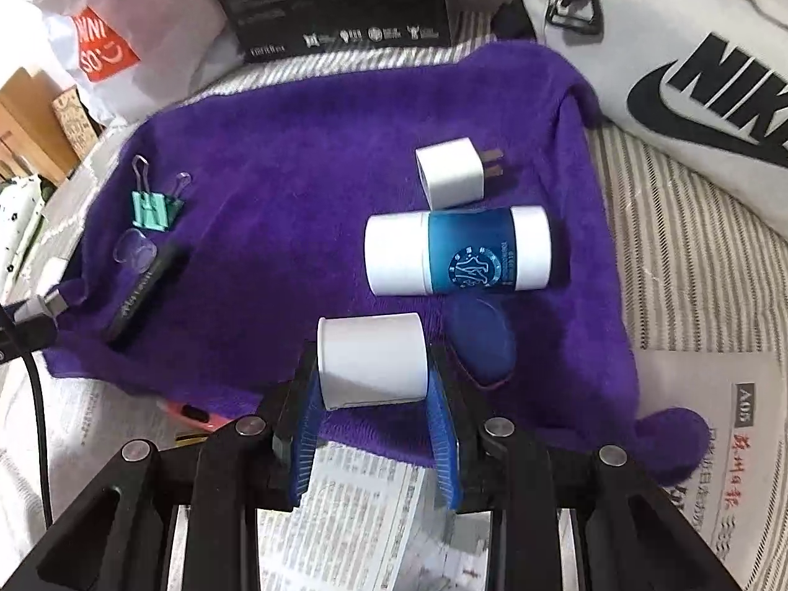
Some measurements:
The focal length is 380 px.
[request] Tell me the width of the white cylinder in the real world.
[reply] 32 mm
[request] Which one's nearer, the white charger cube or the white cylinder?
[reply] the white cylinder
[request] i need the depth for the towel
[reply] 253 mm
